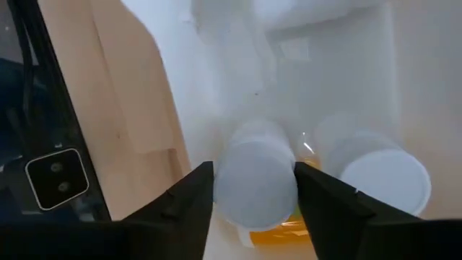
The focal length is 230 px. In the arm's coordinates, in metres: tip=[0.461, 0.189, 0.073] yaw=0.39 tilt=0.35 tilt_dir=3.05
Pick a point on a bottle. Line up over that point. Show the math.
Bottle: pixel (254, 183)
Where the gripper would land: (257, 170)
Error right in the picture: about 0.002 m
Error up in the picture: about -0.001 m
Picture right, in the arm's axes = (cos(yaw), sin(yaw)) = (cos(0.39), sin(0.39)) = (0.925, 0.380)
Picture up, in the arm's axes = (-sin(yaw), cos(yaw)) = (-0.380, 0.925)
Move = error right * picture right + error up * picture up = 0.002 * (0.925, 0.380) + (-0.001) * (-0.380, 0.925) = (0.002, 0.000) m
Target = tip + move = (0.461, 0.189) + (0.002, 0.000) = (0.463, 0.189) m
Distance to move = sqrt(0.002^2 + 0.000^2) = 0.002 m
Lined up already (within 0.02 m)? 0.002 < 0.02, so yes
